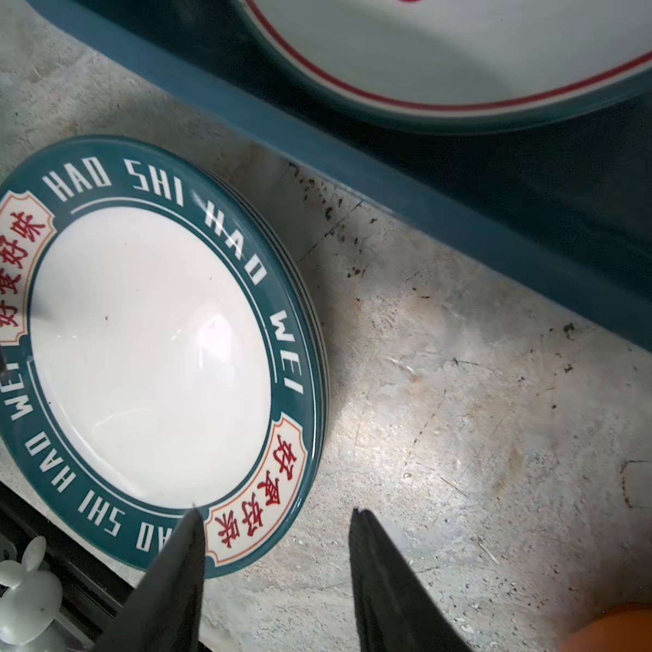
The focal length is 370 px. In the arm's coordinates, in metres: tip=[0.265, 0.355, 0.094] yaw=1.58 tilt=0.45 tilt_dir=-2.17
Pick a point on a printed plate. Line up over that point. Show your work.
Printed plate: at (472, 52)
Where the gripper would land: (320, 434)
Gap right in the image ≈ 0.041 m
Gap up in the image ≈ 0.120 m
Image right, in the arm's axes = (cos(yaw), sin(yaw)) = (cos(1.58), sin(1.58)) = (-0.009, 1.000)
Image up, in the arm's axes = (-sin(yaw), cos(yaw)) = (-1.000, -0.009)
Move = gap right × image right + gap up × image up = 0.041 × (-0.009, 1.000) + 0.120 × (-1.000, -0.009) = (-0.120, 0.040) m
Goal = tip + move = (0.265, 0.355) + (-0.120, 0.040) = (0.145, 0.395) m
Length of the move = √((-0.120)² + 0.040²) = 0.126 m
Lined up before the move (within 0.02 m)? 0.126 ≥ 0.02, so no
